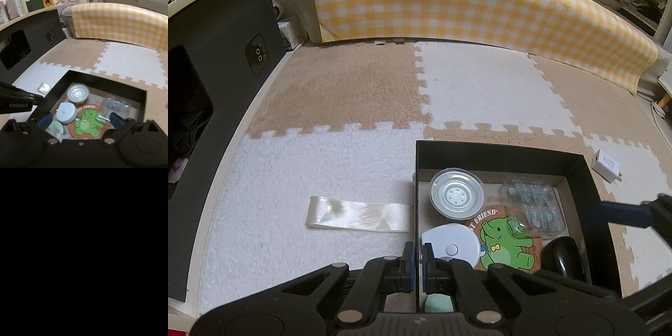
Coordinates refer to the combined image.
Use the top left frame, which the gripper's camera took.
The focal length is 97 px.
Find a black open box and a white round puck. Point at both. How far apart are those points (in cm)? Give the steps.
Black open box: at (105, 80), depth ≈ 21.1 cm
White round puck: at (66, 114), depth ≈ 21.0 cm
Offset in the image plane ≈ 11.6 cm
Depth offset = 21.1 − 21.0 = 0.1 cm
Straight-line distance = √(offset in the image plane² + depth offset²) = √(11.6² + 0.1²) = 11.6 cm
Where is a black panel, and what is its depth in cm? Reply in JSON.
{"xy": [19, 42], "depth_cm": 37.6}
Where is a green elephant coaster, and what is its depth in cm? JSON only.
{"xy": [87, 124], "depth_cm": 20.4}
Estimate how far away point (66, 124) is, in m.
0.217
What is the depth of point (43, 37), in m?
0.452
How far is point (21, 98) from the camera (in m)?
0.096
